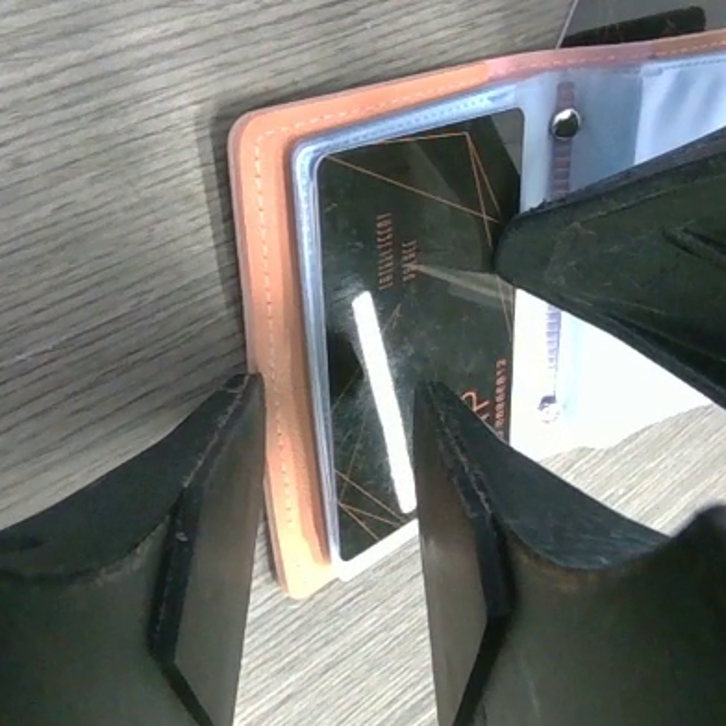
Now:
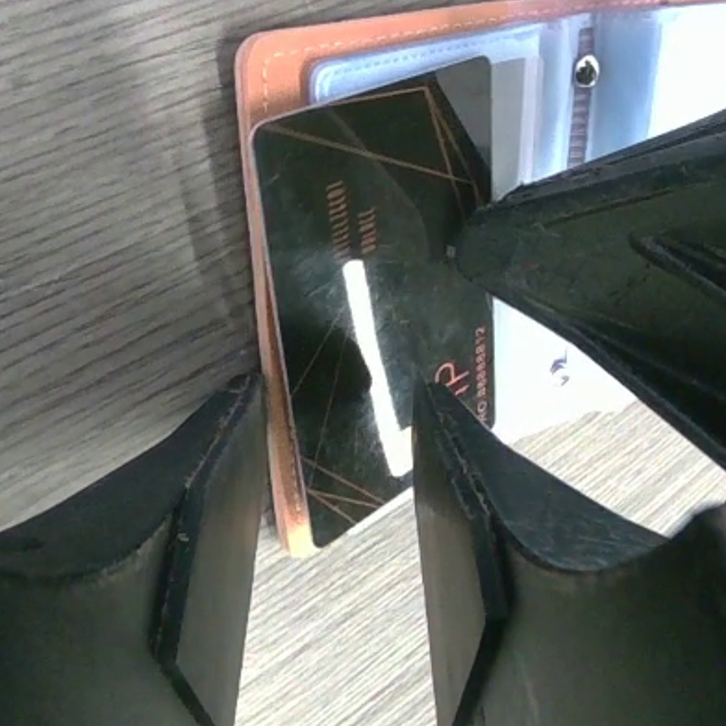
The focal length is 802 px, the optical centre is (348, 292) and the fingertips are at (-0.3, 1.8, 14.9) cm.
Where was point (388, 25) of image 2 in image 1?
[374, 100]
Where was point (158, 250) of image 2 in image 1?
[150, 318]
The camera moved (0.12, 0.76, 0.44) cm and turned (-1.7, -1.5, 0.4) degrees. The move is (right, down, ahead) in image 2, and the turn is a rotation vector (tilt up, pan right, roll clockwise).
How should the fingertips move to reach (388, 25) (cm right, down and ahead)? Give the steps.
In image 1: (374, 100)
Lens distortion: small
Corrected for the turn = (374, 100) rotated by (1.7, 1.5, -0.4) degrees = (394, 74)
Parallax in y = 74 - 25 = 49 px
Pixels from centre = 74 - 292 = -218 px
Depth = (focal length · move down - pixels from centre · move ahead) / parallax = (802 · 0.76 - (-218) · 0.44) / 49 = (609.52 - (-95.92)) / 49 = 705.44 / 49 = 14.4 cm
Right of the camera = (x - centre x) · depth / focal length = (388 - 348) · 14.4 / 802 = 0.7 cm
Down from the camera = (y - centre y) · depth / focal length = (25 - 292) · 14.4 / 802 = -4.8 cm
Offset = (right, down, depth) - fingertips = (0.7, -4.8, 14.4) - (-0.3, 1.8, 14.9) = (1.0, -6.6, -0.5) cm
Between the fingers? no
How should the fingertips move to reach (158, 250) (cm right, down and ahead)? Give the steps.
In image 1: (150, 318)
Lens distortion: small
Corrected for the turn = (150, 318) rotated by (1.7, 1.5, -0.4) degrees = (172, 295)
Parallax in y = 295 - 250 = 45 px
Pixels from centre = 295 - 292 = 3 px
Depth = (focal length · move down - pixels from centre · move ahead) / parallax = (802 · 0.76 - 3 · 0.44) / 45 = (609.52 - 1.32) / 45 = 608.2 / 45 = 13.5 cm
Right of the camera = (x - centre x) · depth / focal length = (158 - 348) · 13.5 / 802 = -3.2 cm
Down from the camera = (y - centre y) · depth / focal length = (250 - 292) · 13.5 / 802 = -0.7 cm
Offset = (right, down, depth) - fingertips = (-3.2, -0.7, 13.5) - (-0.3, 1.8, 14.9) = (-2.9, -2.5, -1.4) cm
Between the fingers? no
